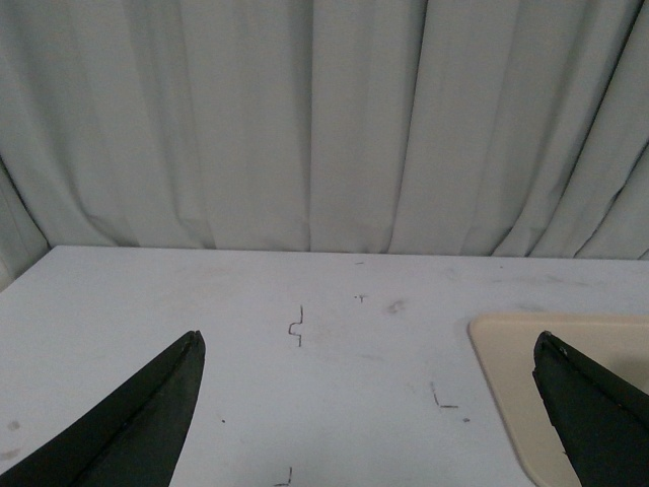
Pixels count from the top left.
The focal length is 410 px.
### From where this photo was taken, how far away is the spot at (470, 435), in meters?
0.365 meters.

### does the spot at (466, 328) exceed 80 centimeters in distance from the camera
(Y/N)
N

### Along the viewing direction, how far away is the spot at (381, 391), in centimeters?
Roughly 40.8 centimeters from the viewpoint.

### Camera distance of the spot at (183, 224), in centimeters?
Looks like 59.9 centimeters.

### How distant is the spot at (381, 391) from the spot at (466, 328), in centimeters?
Best guess: 15.0 centimeters.

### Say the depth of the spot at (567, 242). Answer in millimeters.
Depth: 609 millimeters.

